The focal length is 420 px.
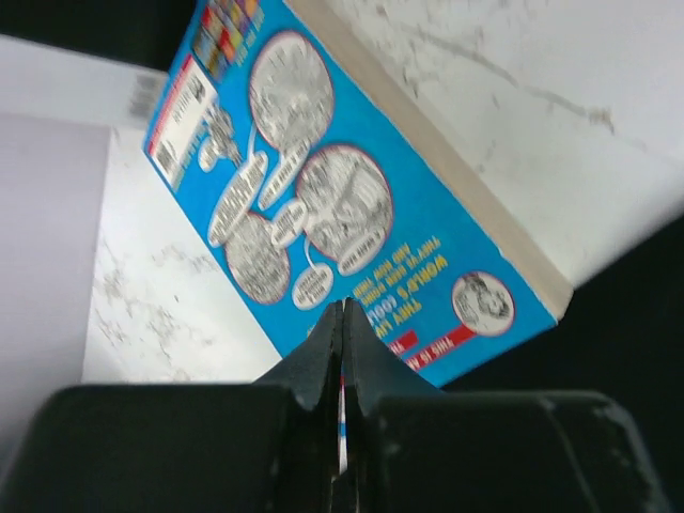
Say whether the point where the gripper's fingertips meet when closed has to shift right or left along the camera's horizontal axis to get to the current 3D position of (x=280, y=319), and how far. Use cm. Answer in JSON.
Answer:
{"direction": "left", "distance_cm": 3.2}

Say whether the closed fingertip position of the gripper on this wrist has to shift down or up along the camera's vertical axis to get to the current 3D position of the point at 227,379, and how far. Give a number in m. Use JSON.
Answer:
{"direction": "down", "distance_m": 0.065}

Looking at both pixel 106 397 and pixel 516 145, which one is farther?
pixel 516 145

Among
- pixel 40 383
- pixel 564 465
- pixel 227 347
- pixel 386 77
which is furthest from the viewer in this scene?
pixel 40 383

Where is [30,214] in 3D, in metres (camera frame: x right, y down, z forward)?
(-0.222, -0.031, 0.290)

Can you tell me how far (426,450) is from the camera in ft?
0.101

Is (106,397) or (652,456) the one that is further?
(652,456)

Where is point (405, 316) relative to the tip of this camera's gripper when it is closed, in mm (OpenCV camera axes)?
(24, 5, 16)

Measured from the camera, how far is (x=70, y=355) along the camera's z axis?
0.399m

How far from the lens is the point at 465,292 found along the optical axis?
148 mm

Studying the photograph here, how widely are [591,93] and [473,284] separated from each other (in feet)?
0.242

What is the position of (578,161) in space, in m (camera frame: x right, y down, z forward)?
(0.079, -0.033, 0.143)

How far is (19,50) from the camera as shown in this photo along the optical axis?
0.170 m

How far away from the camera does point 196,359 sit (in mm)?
301

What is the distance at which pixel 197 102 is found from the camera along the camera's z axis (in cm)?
20.5

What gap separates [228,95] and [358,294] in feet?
0.359

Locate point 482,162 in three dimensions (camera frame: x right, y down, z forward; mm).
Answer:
(52, -37, 161)

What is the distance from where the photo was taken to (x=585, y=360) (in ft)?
0.509

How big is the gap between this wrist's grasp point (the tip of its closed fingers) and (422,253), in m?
0.036

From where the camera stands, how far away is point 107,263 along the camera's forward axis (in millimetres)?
341

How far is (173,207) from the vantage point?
275 millimetres

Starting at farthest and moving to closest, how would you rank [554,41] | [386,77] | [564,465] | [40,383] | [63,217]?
[40,383], [63,217], [386,77], [554,41], [564,465]

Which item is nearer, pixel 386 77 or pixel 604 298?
pixel 604 298

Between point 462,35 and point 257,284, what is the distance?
142 mm

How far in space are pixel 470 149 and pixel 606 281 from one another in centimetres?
6.8

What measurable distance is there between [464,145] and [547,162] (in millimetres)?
31

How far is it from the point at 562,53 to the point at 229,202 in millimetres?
153
